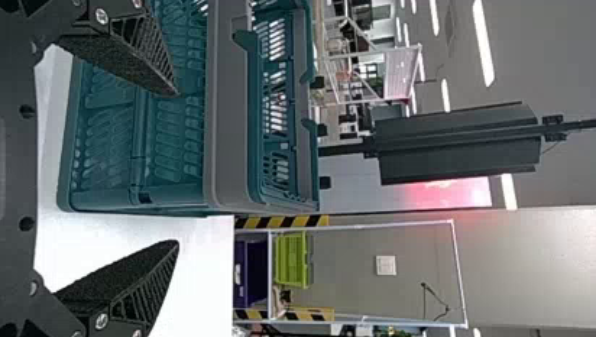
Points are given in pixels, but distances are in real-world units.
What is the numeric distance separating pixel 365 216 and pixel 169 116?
204.8cm

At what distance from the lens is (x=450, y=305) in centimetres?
197.2

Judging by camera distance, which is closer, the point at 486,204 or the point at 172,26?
the point at 172,26

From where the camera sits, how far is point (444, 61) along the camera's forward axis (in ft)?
17.112

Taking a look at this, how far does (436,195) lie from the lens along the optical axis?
2152 millimetres

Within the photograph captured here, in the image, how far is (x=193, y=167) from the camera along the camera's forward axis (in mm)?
326

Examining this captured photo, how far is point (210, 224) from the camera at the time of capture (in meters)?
0.644

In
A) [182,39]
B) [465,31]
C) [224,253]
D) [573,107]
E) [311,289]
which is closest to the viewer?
[182,39]

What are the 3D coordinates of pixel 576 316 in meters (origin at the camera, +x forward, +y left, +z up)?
(1.788, -1.597, -0.846)

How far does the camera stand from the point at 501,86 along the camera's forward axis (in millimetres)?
3656

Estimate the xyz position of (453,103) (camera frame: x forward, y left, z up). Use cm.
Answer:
(508.4, -254.0, 106.4)

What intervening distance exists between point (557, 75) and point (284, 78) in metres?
3.170

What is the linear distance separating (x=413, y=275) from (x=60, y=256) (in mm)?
2090

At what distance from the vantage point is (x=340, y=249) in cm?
223.0

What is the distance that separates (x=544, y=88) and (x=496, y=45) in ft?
3.910

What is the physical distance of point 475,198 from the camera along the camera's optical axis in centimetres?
208.3

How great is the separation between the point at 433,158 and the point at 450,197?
2.568 ft

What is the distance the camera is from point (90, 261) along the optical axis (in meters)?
0.380

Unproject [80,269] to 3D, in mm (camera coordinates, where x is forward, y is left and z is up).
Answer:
(367, 255, -119)

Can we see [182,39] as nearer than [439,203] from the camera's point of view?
Yes

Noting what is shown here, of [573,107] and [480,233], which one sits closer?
[480,233]

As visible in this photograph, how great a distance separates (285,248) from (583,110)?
2527 millimetres

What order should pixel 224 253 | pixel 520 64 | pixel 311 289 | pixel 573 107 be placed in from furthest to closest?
pixel 520 64, pixel 573 107, pixel 311 289, pixel 224 253
